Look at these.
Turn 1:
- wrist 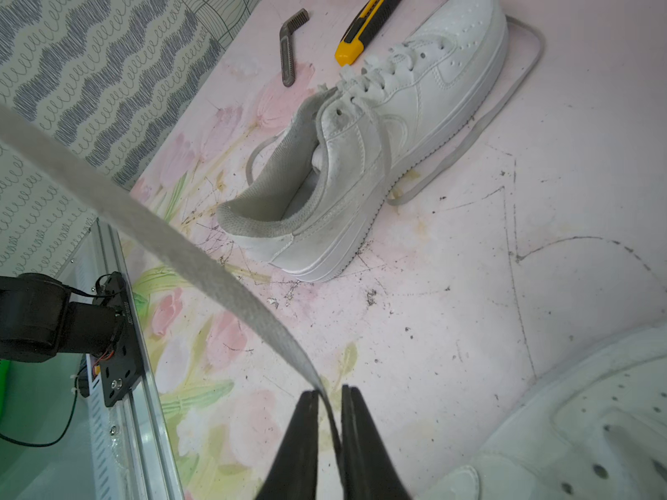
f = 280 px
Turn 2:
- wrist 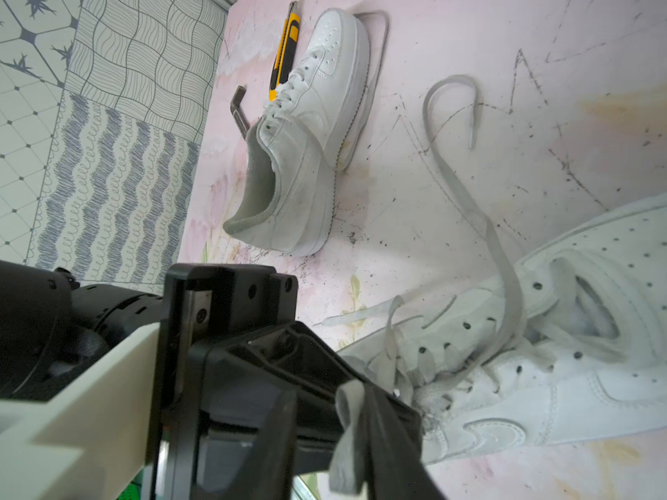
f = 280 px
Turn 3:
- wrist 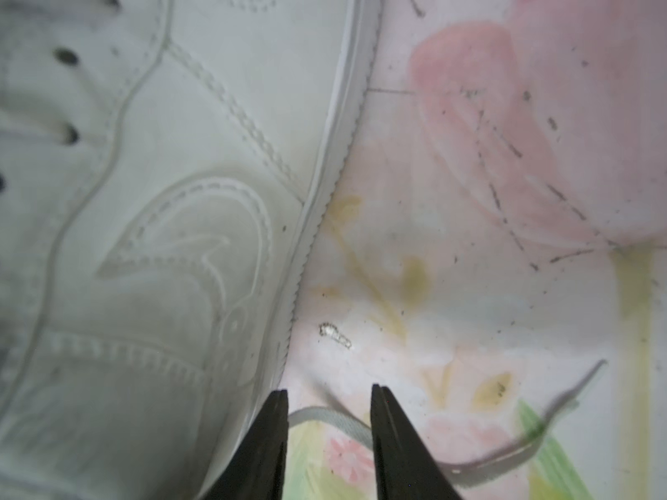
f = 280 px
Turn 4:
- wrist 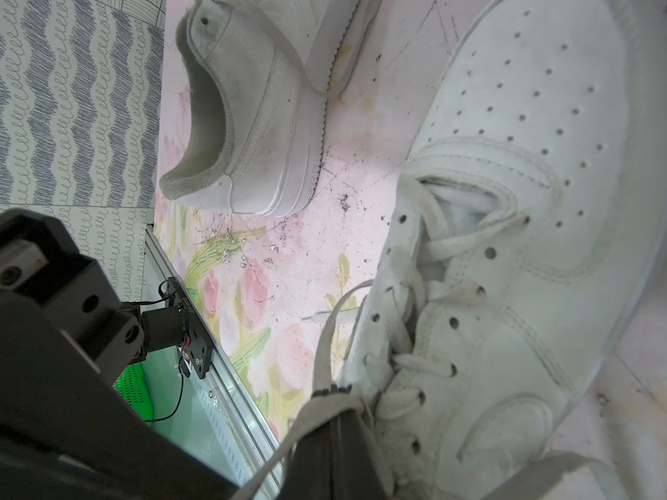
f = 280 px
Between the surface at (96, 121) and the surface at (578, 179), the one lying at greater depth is the surface at (96, 121).
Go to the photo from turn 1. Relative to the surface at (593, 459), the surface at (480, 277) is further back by 10.0cm.
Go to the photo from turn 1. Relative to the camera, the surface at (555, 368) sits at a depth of 17.6cm.
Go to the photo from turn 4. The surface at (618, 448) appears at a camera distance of 13.0cm.
